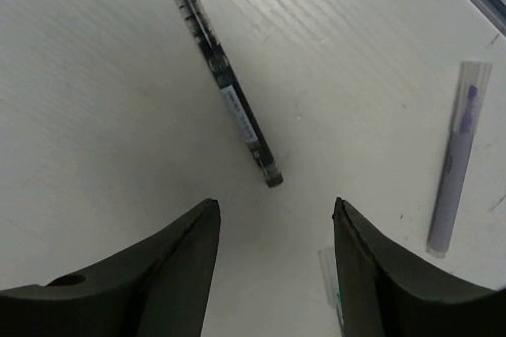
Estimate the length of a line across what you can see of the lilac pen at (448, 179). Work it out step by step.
True size ~ 11.9 cm
Edges: (431, 254), (477, 61)
Apparent size = sqrt((477 - 431)**2 + (254 - 61)**2) = 198 px
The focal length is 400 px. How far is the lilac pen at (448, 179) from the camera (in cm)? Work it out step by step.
Depth = focal length * true size / apparent size = 400 * 11.9 / 198 = 24.0 cm
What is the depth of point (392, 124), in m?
0.217
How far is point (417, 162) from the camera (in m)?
0.229
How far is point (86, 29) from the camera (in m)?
0.173
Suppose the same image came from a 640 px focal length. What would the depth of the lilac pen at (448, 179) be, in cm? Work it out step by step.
Depth = focal length * true size / apparent size = 640 * 11.9 / 198 = 38.5 cm
